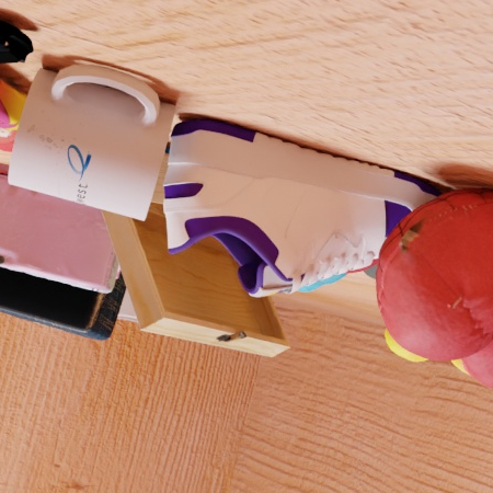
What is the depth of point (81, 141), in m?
0.639
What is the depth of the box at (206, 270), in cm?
94.1
